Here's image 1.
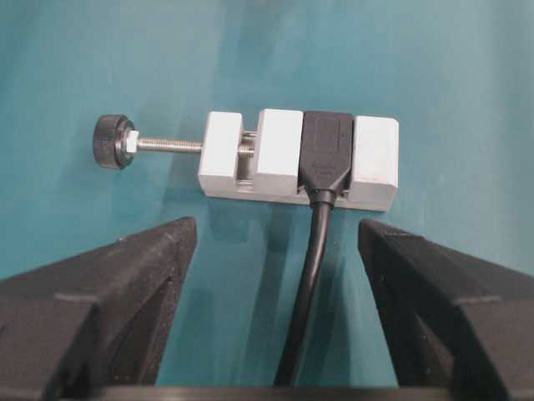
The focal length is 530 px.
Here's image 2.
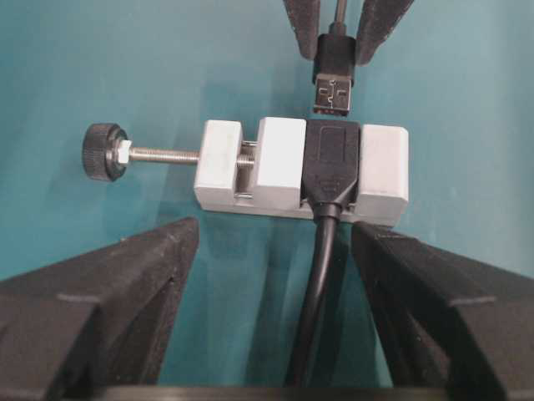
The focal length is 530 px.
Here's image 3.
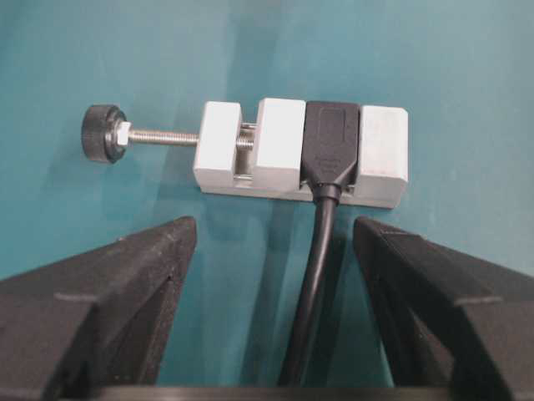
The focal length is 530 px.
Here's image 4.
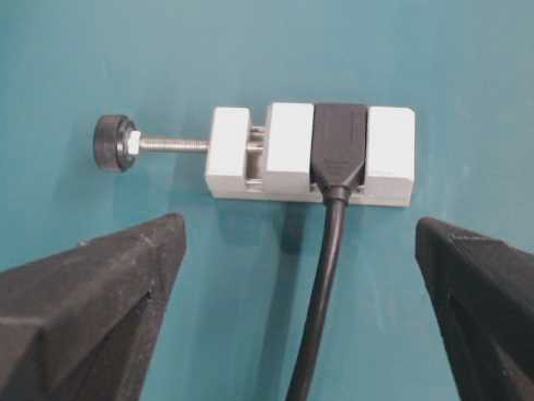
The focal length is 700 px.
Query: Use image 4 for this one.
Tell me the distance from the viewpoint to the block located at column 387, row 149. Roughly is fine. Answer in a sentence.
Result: Judging by eye, the block located at column 387, row 149 is 21 cm from the camera.
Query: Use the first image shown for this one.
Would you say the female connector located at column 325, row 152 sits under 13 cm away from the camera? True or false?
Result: False
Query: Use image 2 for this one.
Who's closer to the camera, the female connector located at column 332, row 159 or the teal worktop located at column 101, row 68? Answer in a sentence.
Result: In the comparison between the female connector located at column 332, row 159 and the teal worktop located at column 101, row 68, the closer to the camera is the female connector.
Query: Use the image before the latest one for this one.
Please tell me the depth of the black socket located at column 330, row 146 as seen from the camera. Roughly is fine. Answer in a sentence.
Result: Seen from the camera, the black socket located at column 330, row 146 lies at a depth of 16 cm.
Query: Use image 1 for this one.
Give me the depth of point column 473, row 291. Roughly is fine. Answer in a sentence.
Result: From the lens, point column 473, row 291 is about 10 cm away.
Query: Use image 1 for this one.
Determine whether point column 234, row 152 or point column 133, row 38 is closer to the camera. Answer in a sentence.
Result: When point column 234, row 152 and point column 133, row 38 are compared by distance to the camera, the closer is point column 234, row 152.
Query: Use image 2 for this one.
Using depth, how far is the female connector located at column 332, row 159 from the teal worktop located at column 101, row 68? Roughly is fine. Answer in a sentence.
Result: The 3D distance between the female connector located at column 332, row 159 and the teal worktop located at column 101, row 68 comes to 10 cm.
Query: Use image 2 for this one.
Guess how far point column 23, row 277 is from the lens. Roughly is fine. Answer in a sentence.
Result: Point column 23, row 277 has a depth from the camera of 10 cm.
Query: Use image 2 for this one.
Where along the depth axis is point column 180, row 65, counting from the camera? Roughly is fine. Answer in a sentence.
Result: Point column 180, row 65 lies at roughly 20 cm from the camera.
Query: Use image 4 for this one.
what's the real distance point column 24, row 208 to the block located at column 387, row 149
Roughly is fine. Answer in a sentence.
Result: The vector from point column 24, row 208 to the block located at column 387, row 149 has a length of 12 cm.
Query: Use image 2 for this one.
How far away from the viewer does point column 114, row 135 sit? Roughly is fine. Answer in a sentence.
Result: Relative to the camera, point column 114, row 135 sits at a depth of 16 cm.
